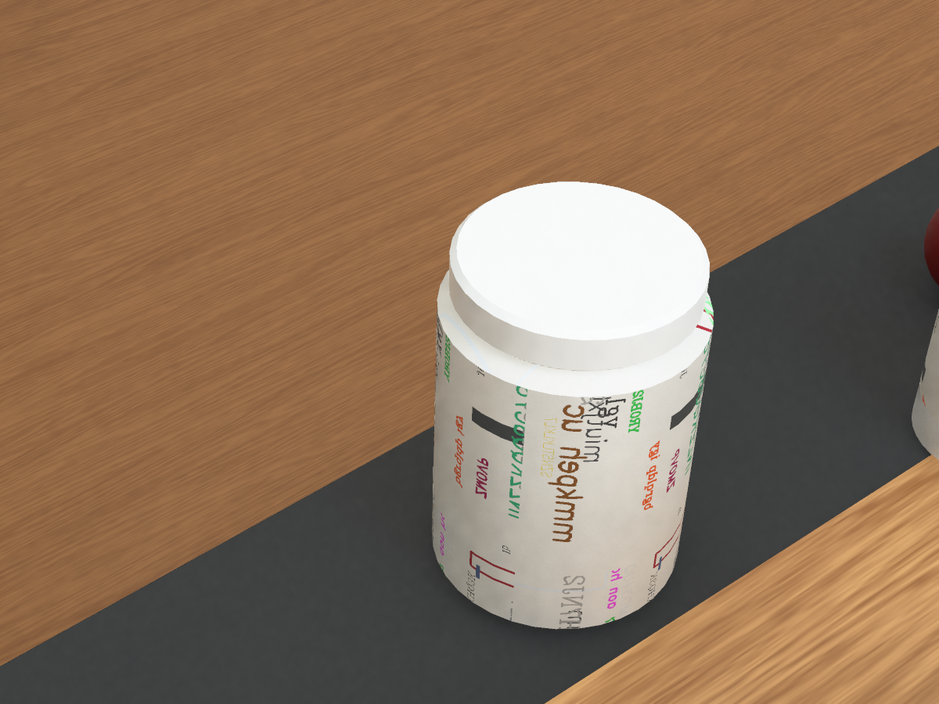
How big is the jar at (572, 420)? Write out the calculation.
Actual size: about 14.0 cm
Edge pixels: (567, 628), (578, 182)
Size in pixels = sqrt((578 - 567)^2 + (628 - 182)^2) = 446 px
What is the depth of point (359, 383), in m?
1.562
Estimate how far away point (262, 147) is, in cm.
185.5
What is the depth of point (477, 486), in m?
0.517
